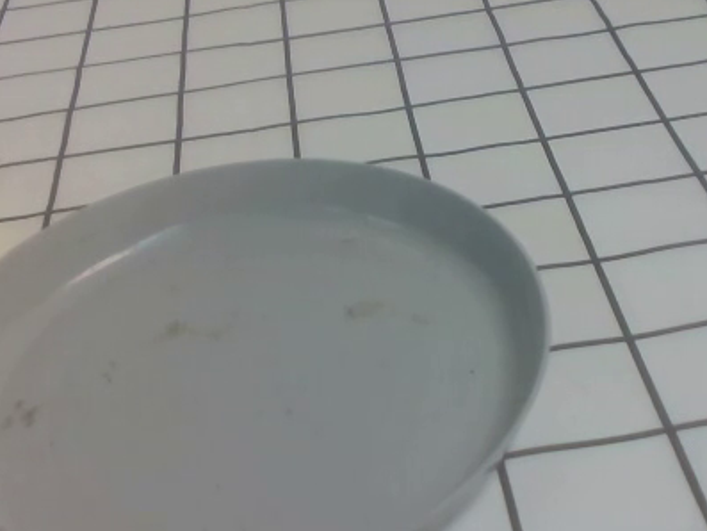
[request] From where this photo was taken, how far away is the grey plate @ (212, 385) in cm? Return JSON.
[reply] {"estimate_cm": 33.9}
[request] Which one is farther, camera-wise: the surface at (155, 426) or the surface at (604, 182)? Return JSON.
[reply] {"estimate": "surface at (604, 182)"}
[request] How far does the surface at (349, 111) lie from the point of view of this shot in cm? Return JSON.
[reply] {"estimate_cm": 47.0}
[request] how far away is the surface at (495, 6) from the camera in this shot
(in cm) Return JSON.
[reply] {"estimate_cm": 53.3}
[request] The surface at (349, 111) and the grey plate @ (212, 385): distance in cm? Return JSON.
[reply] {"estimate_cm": 17.2}
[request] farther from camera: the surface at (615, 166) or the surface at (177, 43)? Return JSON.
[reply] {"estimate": "surface at (177, 43)"}
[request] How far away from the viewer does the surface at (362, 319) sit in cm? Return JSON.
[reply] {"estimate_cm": 35.4}
